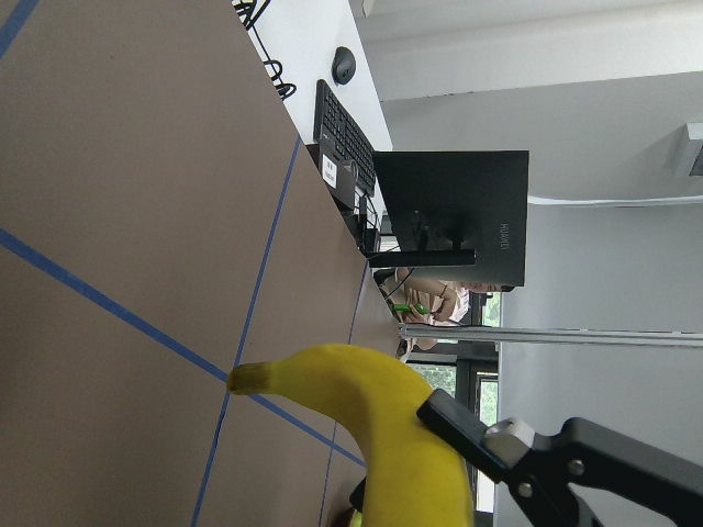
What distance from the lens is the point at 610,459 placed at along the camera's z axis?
20.3cm

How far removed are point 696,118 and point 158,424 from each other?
2.564 meters

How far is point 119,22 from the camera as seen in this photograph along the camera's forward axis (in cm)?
44.1

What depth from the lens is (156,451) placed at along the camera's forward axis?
49.3cm

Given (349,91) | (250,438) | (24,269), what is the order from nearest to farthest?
(24,269)
(250,438)
(349,91)

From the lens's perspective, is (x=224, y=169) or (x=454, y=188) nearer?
(x=224, y=169)

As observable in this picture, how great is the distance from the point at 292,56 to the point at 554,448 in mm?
965

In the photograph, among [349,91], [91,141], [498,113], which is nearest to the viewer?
[91,141]

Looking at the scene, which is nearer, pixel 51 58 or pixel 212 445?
pixel 51 58

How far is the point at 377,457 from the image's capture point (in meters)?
0.214

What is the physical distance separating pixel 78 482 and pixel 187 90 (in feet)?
1.250

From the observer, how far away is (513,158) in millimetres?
1001

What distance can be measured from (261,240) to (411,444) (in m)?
0.506

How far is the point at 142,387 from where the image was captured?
472mm

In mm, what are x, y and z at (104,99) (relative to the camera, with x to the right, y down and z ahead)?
(-207, -140, 427)

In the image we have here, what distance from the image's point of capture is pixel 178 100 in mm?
519

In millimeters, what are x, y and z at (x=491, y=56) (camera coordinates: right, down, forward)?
(630, -941, 2292)

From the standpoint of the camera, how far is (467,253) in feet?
3.928

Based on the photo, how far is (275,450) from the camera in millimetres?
731

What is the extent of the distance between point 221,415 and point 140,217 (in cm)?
25.8

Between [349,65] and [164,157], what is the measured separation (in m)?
0.885

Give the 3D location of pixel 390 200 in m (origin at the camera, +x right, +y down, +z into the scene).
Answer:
(0.091, -0.152, 1.189)

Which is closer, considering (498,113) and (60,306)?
(60,306)
